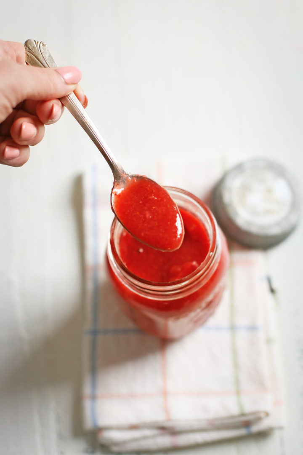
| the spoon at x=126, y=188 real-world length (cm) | 17 |
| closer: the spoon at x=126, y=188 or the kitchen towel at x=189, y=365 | spoon |
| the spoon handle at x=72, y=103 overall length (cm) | 11 |
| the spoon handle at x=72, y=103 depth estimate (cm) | 42 |
